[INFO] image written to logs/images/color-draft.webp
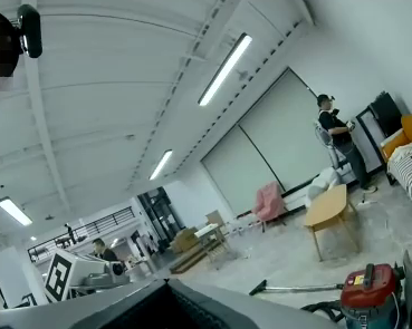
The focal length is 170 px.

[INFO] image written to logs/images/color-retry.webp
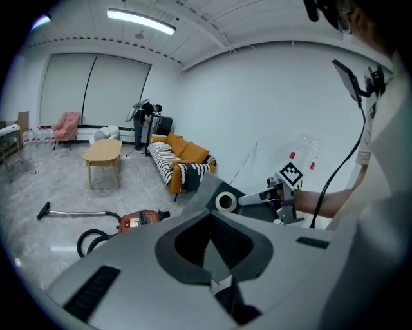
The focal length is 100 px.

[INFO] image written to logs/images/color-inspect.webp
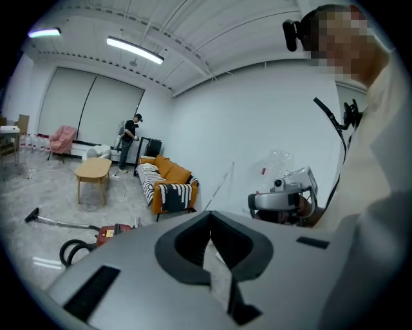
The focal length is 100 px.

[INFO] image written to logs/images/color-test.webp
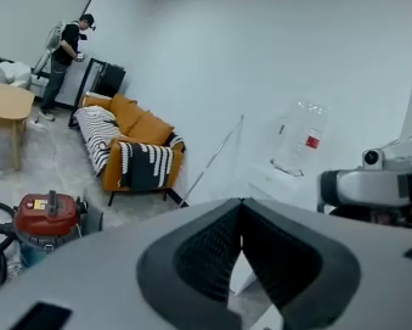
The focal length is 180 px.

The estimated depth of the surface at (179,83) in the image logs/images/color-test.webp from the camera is 6.6 ft.
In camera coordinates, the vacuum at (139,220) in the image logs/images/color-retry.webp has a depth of 1.6 ft.
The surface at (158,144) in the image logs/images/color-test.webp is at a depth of 5.9 ft.
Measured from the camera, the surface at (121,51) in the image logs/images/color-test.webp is 9.5 ft away.
